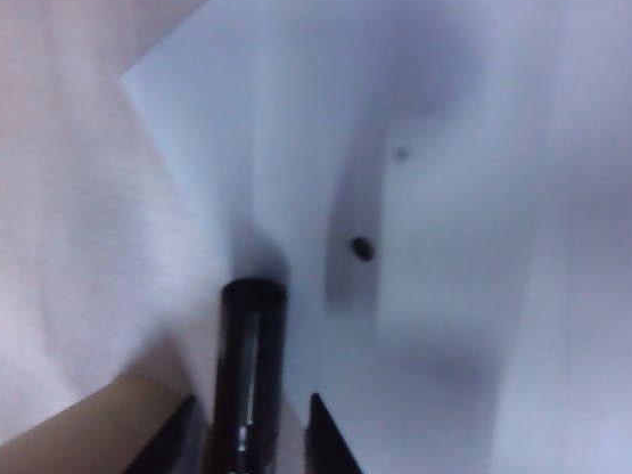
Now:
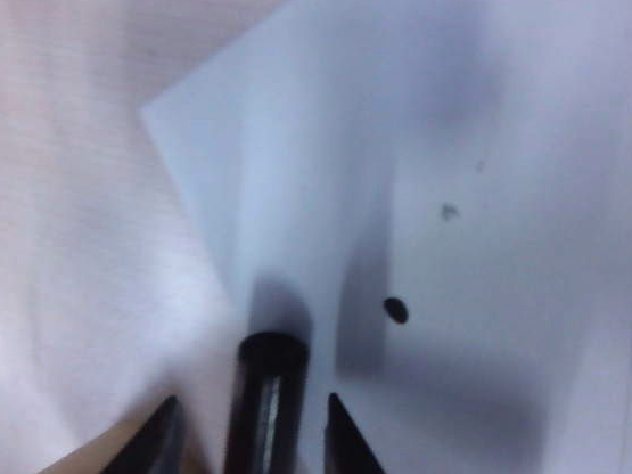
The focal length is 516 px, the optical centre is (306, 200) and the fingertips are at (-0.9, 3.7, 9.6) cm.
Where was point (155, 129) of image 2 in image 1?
[133, 93]
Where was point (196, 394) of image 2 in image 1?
[188, 343]
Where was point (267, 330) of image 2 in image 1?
[247, 277]
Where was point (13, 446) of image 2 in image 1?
[19, 410]
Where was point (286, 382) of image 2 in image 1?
[265, 317]
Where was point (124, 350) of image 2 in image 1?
[120, 307]
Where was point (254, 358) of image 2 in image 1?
[235, 301]
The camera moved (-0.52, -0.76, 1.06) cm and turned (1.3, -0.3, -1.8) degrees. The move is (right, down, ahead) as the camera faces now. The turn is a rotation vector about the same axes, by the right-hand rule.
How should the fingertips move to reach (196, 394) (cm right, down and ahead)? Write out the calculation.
Same point in image 1: (188, 343)
Lens distortion: small
Without the rotation = (188, 343) rotated by (-1.3, 0.3, 1.8) degrees = (185, 352)
Shift in y = 352 − 394 = -42 px
Pixels from centre = 352 − 200 = 152 px
Depth = (focal length × move down − pixels from centre × move ahead) / shift = (516 × (-0.76) − 152 × 1.06) / (-42) = (-392.16 − 161.12) / (-42) = -553.28 / (-42) = 13.2 cm
Right of the camera = (x − centre x) × depth / focal length = (196 − 306) × 13.2 / 516 = -2.8 cm
Down from the camera = (y − centre y) × depth / focal length = (394 − 200) × 13.2 / 516 = 5.0 cm
From the fingertips = (right, down, depth) − fingertips = (-2.8, 5.0, 13.2) − (-0.9, 3.7, 9.6) = (-1.9, 1.3, 3.6) cm
Would closing now pinch that exact spot? no
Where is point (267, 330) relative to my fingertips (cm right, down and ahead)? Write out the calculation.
Same point in image 1: (247, 277)
Lens distortion: small
Without the rotation = (247, 277) rotated by (-1.3, 0.3, 1.8) degrees = (247, 287)
Shift in y = 287 − 330 = -43 px
Pixels from centre = 287 − 200 = 87 px
Depth = (focal length × move down − pixels from centre × move ahead) / shift = (516 × (-0.76) − 87 × 1.06) / (-43) = (-392.16 − 92.22) / (-43) = -484.38 / (-43) = 11.3 cm
Right of the camera = (x − centre x) × depth / focal length = (267 − 306) × 11.3 / 516 = -0.9 cm
Down from the camera = (y − centre y) × depth / focal length = (330 − 200) × 11.3 / 516 = 2.8 cm
From the fingertips = (right, down, depth) − fingertips = (-0.9, 2.8, 11.3) − (-0.9, 3.7, 9.6) = (0.0, -0.9, 1.7) cm
Would closing now pinch that exact spot? no
